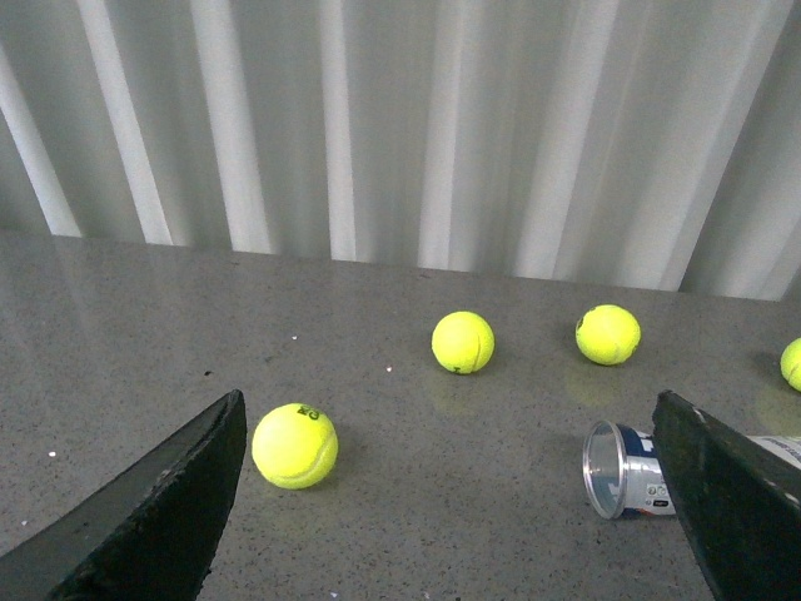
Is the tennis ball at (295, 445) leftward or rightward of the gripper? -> Left
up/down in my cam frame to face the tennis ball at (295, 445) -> Down
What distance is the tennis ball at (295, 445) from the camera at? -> 384mm
